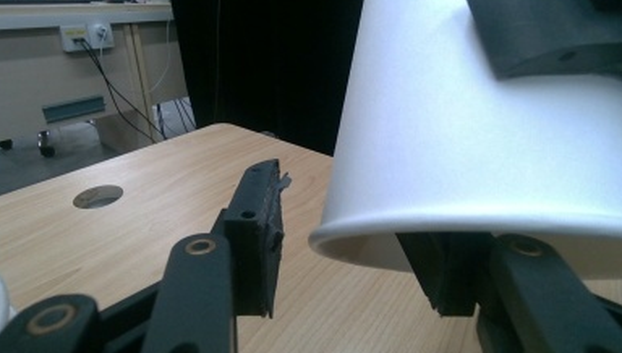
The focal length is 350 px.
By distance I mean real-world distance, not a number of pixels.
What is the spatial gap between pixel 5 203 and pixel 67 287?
0.594 ft

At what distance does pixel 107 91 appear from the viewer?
4.551 feet

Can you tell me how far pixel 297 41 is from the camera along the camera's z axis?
1.298 meters

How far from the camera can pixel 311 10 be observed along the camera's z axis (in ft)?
3.967

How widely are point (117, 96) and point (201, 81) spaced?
358mm

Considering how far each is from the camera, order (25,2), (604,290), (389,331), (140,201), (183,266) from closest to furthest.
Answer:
(183,266) < (389,331) < (604,290) < (140,201) < (25,2)

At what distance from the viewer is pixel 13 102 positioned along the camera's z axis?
1.172 m

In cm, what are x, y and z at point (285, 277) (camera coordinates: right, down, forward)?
(-2.0, 8.2, 28.5)

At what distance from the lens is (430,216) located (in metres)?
0.085

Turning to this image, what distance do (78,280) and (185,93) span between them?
59.75 inches

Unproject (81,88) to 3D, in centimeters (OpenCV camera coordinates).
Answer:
(-87.6, -33.8, 131.1)

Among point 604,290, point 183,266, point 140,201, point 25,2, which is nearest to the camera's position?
point 183,266

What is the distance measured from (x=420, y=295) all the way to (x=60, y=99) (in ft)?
4.849

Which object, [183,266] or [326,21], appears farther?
[326,21]

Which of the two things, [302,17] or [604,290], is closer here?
[604,290]

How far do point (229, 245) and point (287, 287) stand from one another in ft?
0.695

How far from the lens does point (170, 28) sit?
148.3 centimetres

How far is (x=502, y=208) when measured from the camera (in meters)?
0.064

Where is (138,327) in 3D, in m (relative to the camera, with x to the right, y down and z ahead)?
(-0.033, 0.029, 0.067)

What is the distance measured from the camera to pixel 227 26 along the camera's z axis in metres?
1.313

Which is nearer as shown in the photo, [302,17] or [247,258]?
[247,258]

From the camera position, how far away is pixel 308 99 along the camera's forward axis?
4.501ft

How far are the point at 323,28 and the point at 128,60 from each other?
80.8 cm
